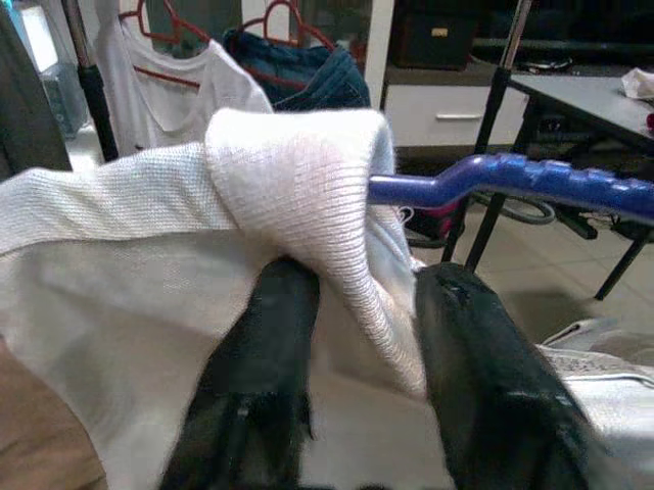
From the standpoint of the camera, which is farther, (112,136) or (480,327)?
(112,136)

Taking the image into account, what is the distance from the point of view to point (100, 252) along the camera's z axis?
0.370 feet

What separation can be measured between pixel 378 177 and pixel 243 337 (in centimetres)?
4.1

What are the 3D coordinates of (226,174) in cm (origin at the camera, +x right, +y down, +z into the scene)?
(-2.2, -1.5, 8.5)

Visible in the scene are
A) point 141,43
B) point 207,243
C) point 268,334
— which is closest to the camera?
point 268,334

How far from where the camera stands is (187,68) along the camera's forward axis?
54.5 centimetres

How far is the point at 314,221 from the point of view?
0.077m

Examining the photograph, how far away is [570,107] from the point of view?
757mm

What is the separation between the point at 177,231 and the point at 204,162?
0.021 meters

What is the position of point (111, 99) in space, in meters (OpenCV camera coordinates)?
(-0.337, -0.225, 0.629)

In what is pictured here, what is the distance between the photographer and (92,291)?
121mm

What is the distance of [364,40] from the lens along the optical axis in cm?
110.4

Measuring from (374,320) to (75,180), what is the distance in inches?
3.09

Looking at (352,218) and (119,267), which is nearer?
(352,218)

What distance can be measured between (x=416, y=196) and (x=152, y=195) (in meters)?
0.058

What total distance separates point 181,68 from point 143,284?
52.2 centimetres

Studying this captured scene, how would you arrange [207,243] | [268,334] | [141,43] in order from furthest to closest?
[141,43] → [207,243] → [268,334]

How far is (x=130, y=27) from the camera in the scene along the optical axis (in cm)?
57.8

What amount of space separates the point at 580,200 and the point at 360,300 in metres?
0.048

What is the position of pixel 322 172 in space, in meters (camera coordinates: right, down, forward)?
(-0.002, -0.014, 0.077)

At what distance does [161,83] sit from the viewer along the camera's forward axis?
585 millimetres

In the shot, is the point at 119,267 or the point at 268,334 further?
the point at 119,267

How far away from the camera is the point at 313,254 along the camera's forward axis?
0.257 feet
